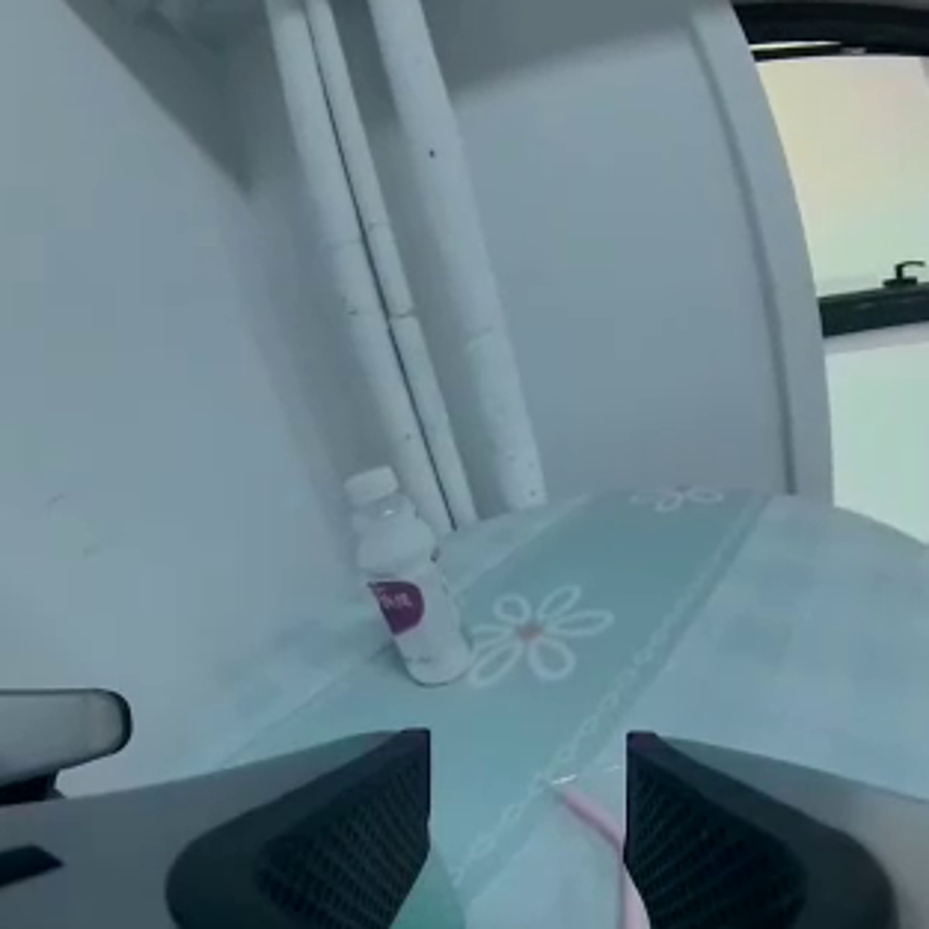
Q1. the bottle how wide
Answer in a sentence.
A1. The real-world width of the bottle is close to 6.2cm.

